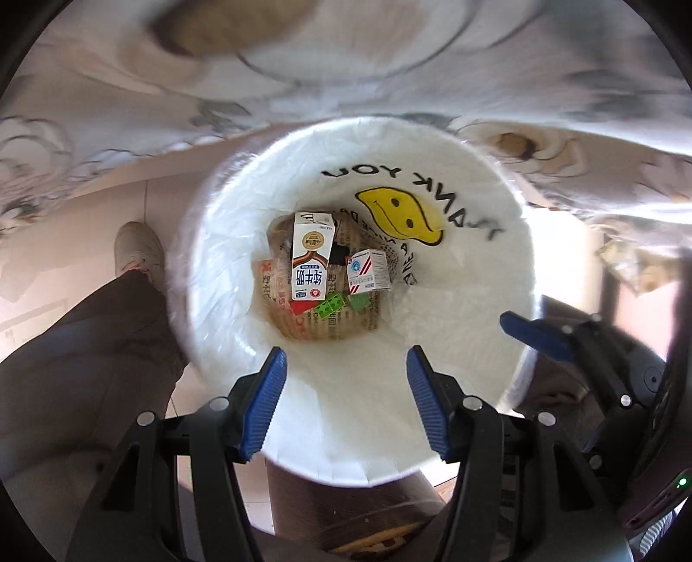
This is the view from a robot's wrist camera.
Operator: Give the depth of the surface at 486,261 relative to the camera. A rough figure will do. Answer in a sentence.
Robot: The surface at 486,261 is at a depth of 22 centimeters.
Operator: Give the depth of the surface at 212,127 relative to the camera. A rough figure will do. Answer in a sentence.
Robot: The surface at 212,127 is at a depth of 8 centimeters.
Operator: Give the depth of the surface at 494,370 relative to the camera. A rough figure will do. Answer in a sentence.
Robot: The surface at 494,370 is at a depth of 20 centimeters.
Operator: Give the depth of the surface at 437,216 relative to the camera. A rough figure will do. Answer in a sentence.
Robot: The surface at 437,216 is at a depth of 23 centimeters.
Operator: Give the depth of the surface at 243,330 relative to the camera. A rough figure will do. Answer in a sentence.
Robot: The surface at 243,330 is at a depth of 18 centimeters.
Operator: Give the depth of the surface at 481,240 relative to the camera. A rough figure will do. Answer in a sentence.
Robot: The surface at 481,240 is at a depth of 22 centimeters.
